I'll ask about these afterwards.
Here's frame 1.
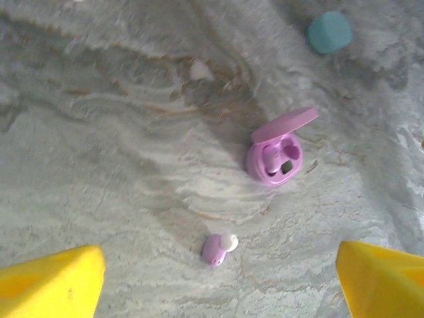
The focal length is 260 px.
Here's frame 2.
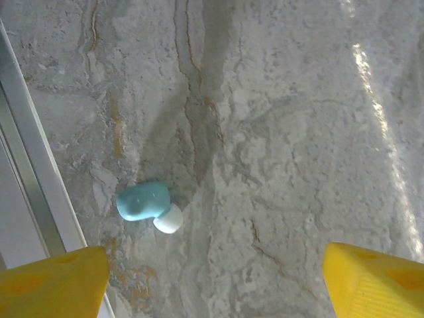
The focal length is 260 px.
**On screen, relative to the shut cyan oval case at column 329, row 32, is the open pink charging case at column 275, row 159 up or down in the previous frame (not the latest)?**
down

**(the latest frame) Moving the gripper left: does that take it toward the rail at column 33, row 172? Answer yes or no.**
yes

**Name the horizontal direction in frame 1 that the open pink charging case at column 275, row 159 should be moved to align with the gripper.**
left

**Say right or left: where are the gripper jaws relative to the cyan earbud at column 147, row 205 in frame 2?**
right

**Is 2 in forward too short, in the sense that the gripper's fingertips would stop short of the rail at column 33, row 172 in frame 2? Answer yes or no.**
no

